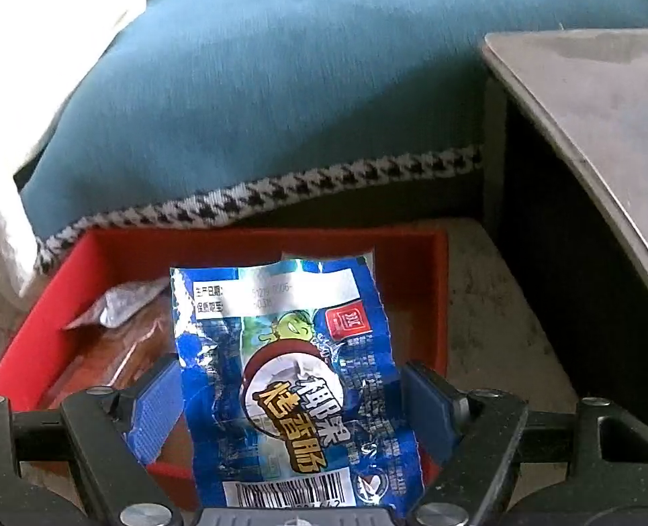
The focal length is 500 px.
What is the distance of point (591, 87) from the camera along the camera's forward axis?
9.79 inches

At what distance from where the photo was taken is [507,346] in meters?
0.332

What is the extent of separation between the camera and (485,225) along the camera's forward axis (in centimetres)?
42.1

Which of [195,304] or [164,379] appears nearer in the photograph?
[164,379]

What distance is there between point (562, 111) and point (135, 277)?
34.1 centimetres

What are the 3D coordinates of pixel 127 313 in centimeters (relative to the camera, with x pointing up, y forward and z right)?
(-3.7, 34.4, -14.2)

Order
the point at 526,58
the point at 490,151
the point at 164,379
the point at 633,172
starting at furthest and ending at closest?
the point at 490,151 > the point at 526,58 > the point at 633,172 > the point at 164,379

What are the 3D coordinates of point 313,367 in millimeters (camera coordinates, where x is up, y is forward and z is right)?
(-28, 135, -3)

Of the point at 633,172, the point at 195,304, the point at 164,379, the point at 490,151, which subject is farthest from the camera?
the point at 490,151

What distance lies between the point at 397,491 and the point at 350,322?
5.0cm

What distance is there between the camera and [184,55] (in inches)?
13.36

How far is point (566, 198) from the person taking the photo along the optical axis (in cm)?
26.0

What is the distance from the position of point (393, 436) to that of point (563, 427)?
0.056 m

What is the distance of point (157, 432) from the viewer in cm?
10.6

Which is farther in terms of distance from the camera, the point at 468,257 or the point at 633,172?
the point at 468,257

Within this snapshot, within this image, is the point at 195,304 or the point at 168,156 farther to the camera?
the point at 168,156

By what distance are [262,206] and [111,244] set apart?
134 mm

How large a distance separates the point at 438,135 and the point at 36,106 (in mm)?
325

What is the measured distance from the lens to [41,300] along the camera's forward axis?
0.326 m

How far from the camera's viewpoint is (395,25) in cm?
32.4

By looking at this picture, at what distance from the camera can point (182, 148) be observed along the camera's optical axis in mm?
333

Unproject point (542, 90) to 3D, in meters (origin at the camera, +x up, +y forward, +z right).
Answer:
(0.096, 0.252, 0.124)

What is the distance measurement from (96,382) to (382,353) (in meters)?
0.232
